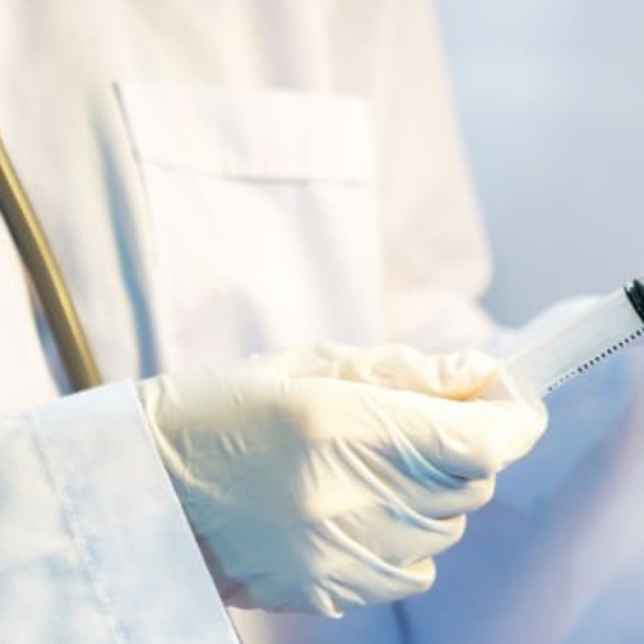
The lab coat pocket seen at (254, 216) lies at roughly sixty-two centimetres from the camera.
